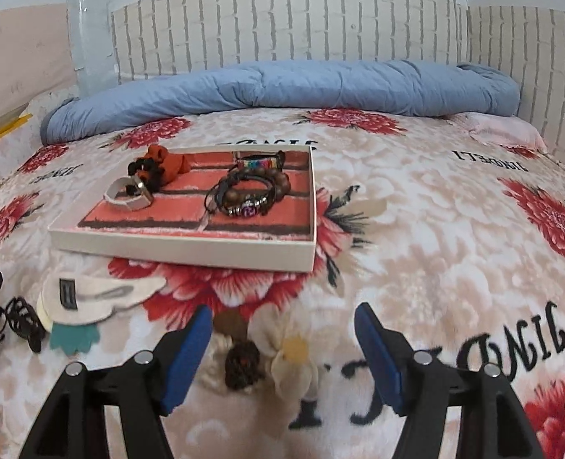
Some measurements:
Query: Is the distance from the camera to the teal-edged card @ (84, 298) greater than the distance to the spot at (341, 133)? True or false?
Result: false
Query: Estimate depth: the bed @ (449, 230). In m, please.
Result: 0.258 m
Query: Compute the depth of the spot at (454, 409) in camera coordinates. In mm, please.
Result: 112 mm
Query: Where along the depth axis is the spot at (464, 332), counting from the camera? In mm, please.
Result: 158 mm
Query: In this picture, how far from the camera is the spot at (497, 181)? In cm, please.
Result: 37.0 cm
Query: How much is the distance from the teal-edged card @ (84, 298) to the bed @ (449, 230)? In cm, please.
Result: 38.2 cm
